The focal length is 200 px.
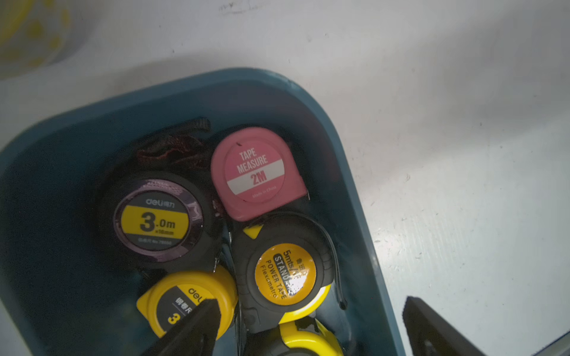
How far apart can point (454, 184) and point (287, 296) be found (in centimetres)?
19.4

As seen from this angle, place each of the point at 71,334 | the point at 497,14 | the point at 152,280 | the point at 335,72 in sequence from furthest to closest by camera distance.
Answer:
the point at 497,14 → the point at 335,72 → the point at 152,280 → the point at 71,334

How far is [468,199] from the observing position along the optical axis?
207 mm

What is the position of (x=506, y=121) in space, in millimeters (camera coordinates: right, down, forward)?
(217, -67, 209)

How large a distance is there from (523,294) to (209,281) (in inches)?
13.23

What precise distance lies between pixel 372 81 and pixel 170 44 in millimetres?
169

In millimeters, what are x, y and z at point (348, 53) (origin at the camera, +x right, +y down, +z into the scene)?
(45, -113, 178)

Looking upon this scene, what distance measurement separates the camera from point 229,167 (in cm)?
13.0

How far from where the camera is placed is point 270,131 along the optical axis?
13.3cm

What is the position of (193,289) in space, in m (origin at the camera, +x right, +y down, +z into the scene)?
(-0.071, 0.064, 0.135)

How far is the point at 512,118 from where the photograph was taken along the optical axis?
0.689ft

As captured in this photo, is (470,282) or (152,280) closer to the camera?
(152,280)

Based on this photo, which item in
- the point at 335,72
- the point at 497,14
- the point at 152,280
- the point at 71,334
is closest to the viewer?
the point at 71,334

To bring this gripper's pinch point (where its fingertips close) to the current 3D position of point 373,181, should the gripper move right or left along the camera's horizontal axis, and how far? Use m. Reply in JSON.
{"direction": "right", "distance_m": 0.070}

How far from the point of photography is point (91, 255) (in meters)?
0.114

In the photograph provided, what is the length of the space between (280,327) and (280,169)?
108mm

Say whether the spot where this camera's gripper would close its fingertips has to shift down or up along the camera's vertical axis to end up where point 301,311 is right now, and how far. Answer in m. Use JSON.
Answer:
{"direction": "down", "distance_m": 0.030}

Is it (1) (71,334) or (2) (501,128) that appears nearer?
(1) (71,334)

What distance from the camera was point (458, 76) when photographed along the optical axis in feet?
0.646

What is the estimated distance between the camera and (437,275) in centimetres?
20.7

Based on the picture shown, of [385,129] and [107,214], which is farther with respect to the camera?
[385,129]

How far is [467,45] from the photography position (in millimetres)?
197

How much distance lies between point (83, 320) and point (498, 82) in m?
0.370

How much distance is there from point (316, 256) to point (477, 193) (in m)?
0.192

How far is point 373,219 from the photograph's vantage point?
0.628ft

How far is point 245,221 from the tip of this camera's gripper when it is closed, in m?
0.064

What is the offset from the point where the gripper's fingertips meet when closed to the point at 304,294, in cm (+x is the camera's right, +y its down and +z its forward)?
(0.4, 1.8, 4.3)
